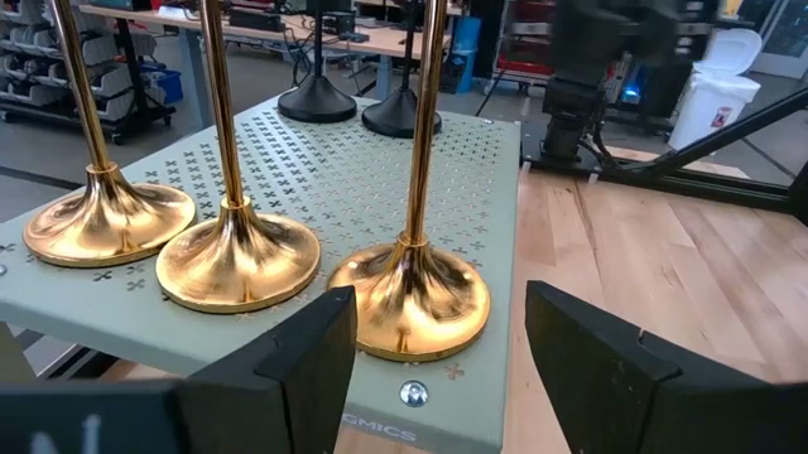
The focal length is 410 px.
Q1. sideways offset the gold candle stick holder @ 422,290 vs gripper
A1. Left by 5 mm

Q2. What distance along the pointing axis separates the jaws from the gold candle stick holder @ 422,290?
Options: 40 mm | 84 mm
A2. 40 mm

